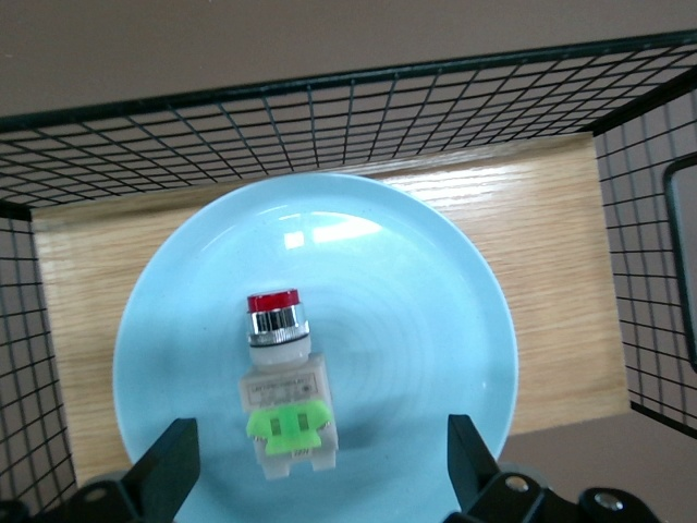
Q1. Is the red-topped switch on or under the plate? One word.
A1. on

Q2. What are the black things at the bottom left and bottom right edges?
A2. gripper fingers

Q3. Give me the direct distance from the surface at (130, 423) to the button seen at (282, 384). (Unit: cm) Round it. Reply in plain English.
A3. About 7 cm, straight-line.

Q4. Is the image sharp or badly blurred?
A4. fairly sharp

